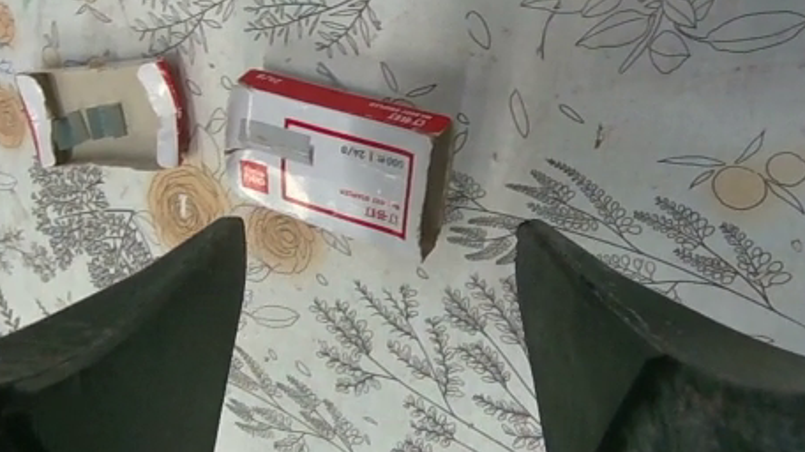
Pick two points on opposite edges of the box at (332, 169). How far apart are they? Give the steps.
True size ≈ 4.1 cm
Edge pixels: (319, 225), (352, 93)
Size in the image = sqrt((352 - 319)^2 + (225 - 93)^2) = 136 px
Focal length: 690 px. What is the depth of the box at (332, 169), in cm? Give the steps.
Depth = focal length * true size / size in the image = 690 * 4.1 / 136 = 20.8 cm
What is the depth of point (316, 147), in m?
0.199
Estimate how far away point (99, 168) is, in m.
0.270
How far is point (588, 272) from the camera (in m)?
0.108
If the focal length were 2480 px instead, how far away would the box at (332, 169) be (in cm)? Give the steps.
Depth = focal length * true size / size in the image = 2480 * 4.1 / 136 = 74.8 cm
